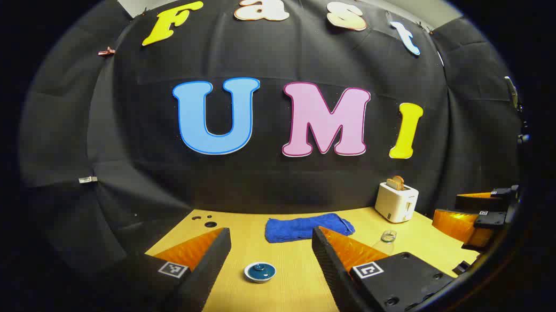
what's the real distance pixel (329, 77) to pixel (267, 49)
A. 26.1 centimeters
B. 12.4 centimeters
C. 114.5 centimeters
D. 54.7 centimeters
A. 26.1 centimeters
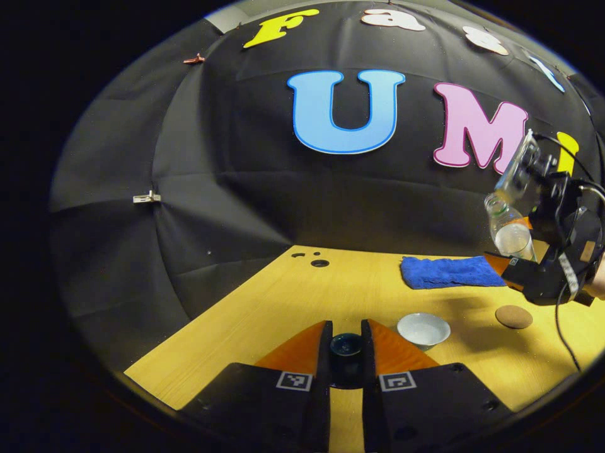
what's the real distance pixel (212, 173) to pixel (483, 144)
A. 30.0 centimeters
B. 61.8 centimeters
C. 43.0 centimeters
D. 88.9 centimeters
D. 88.9 centimeters
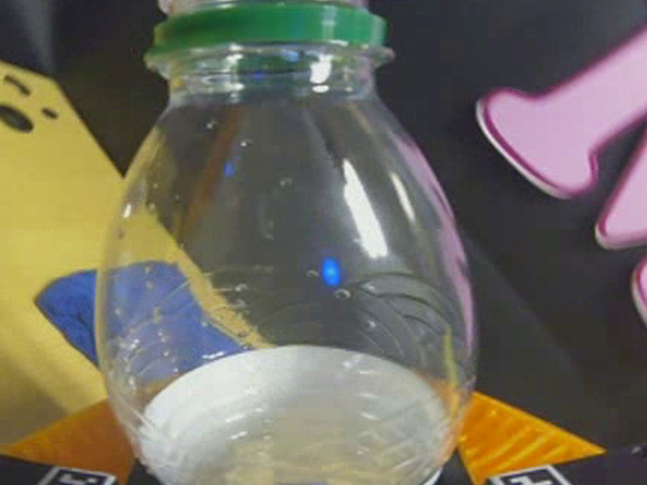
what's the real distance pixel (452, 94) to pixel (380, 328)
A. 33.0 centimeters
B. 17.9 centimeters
A. 33.0 centimeters
